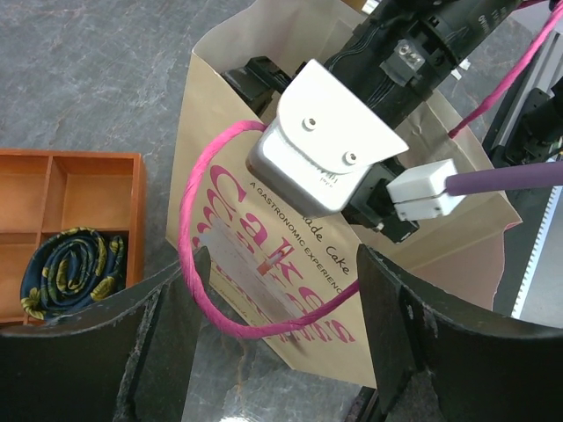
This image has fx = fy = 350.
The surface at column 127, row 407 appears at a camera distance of 7.4 cm.
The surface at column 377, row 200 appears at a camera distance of 13.2 cm.
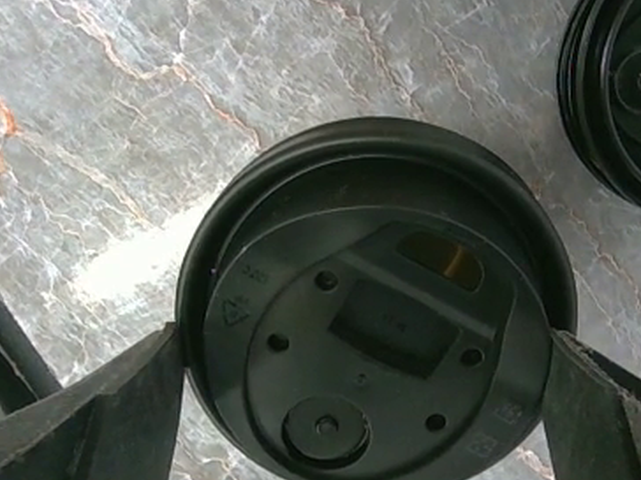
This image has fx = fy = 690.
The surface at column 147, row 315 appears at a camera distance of 25.6 cm.
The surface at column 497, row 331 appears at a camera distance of 13.3 cm.
